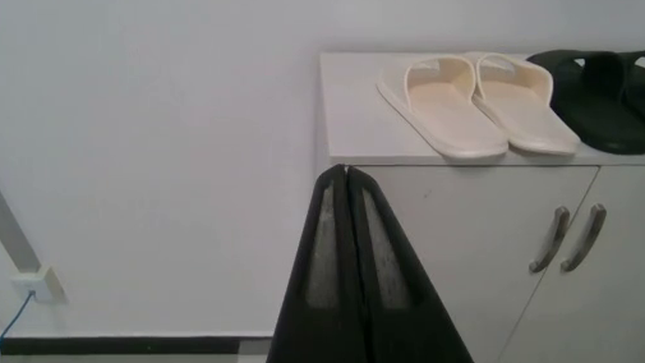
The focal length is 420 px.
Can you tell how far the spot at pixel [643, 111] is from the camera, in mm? 369
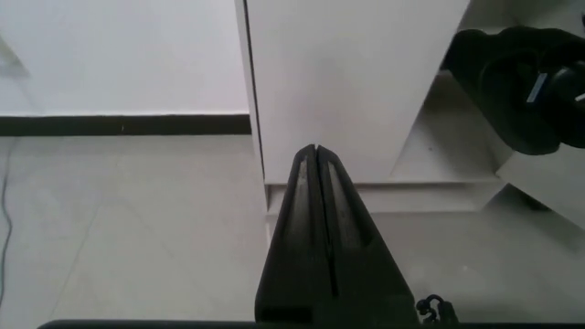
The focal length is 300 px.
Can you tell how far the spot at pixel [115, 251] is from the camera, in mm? 549
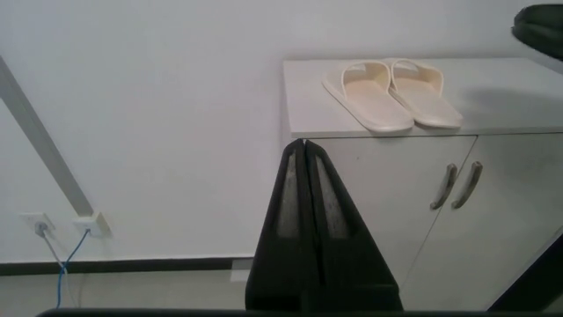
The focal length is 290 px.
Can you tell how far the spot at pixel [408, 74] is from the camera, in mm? 382
